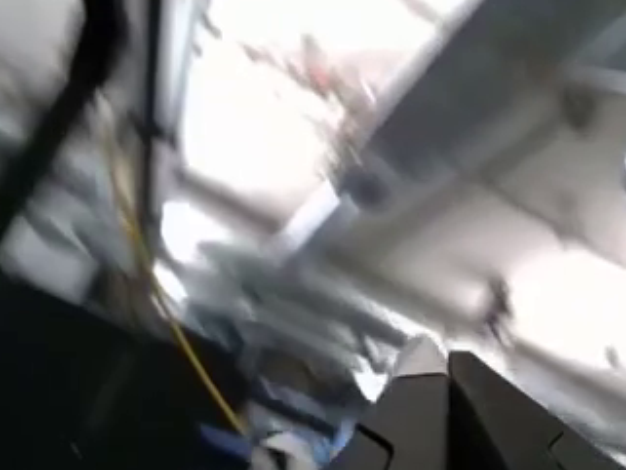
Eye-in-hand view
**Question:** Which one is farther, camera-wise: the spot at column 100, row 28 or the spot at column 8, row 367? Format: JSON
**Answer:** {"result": "spot at column 8, row 367"}

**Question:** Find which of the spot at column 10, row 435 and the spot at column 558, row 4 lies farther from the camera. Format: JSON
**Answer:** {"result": "spot at column 10, row 435"}

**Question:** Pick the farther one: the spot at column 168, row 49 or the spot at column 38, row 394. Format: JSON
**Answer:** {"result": "spot at column 38, row 394"}

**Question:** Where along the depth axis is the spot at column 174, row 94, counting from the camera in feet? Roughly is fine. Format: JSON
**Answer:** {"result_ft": 7}

